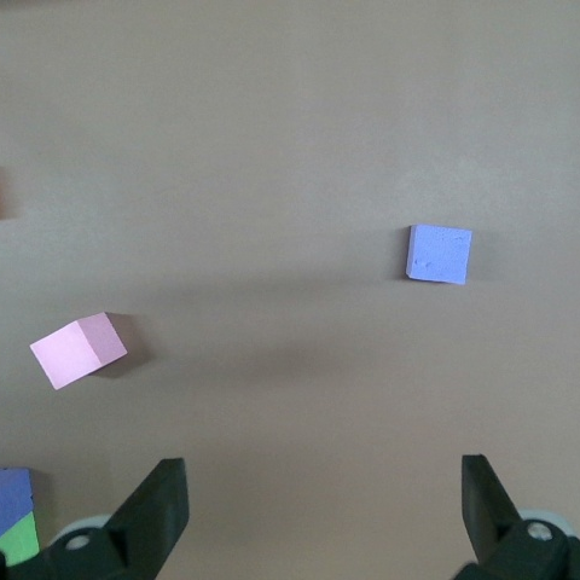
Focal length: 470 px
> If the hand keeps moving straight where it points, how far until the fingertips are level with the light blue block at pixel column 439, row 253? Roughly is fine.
About 0.35 m
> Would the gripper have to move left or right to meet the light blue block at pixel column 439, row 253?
Right
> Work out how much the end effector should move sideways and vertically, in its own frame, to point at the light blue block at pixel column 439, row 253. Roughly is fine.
Right 0.10 m, up 0.06 m
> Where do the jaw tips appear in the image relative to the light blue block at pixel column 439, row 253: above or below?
Below
